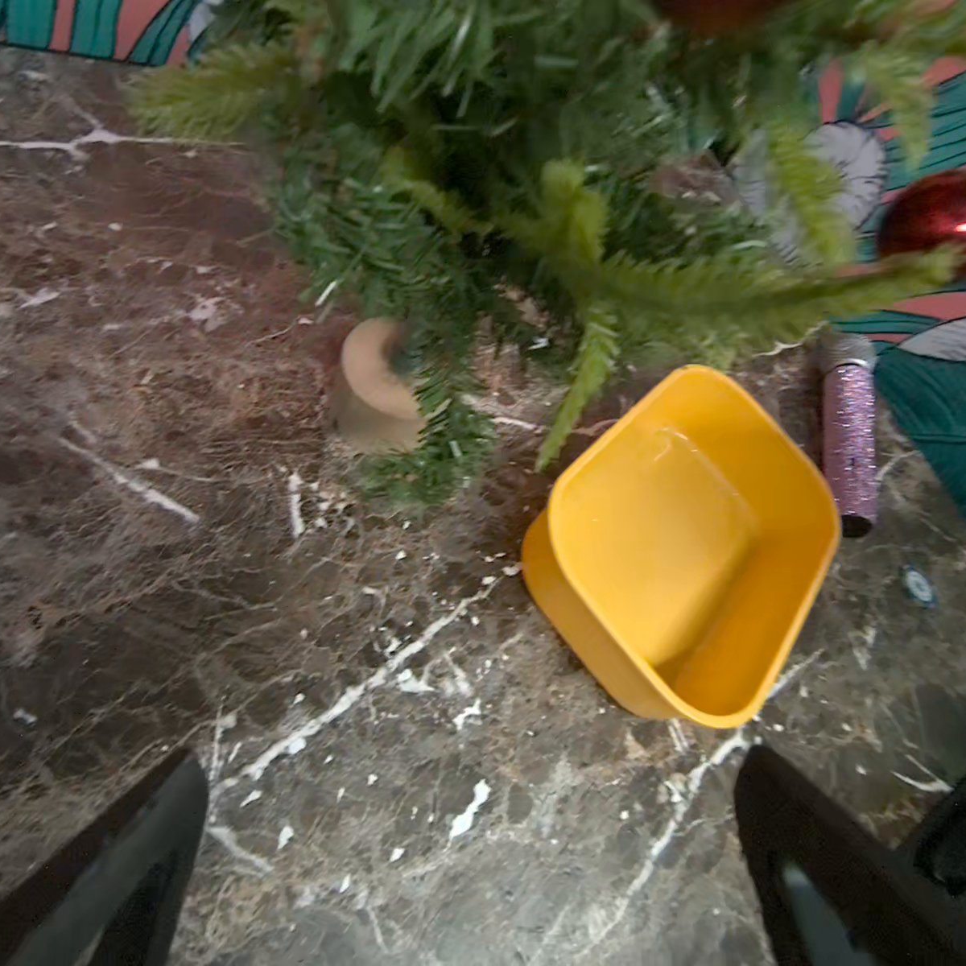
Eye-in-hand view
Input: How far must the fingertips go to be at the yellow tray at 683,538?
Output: ~36.3 centimetres.
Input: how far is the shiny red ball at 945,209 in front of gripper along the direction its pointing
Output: ~8.5 centimetres.
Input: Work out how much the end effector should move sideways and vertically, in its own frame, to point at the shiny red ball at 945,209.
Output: Right: 11.9 centimetres, up: 8.1 centimetres.
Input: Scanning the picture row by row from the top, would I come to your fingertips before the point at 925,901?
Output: Yes.
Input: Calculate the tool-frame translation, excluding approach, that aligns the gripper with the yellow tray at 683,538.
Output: Right: 16.7 centimetres, down: 14.6 centimetres.
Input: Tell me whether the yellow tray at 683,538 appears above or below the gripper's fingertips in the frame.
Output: Above.
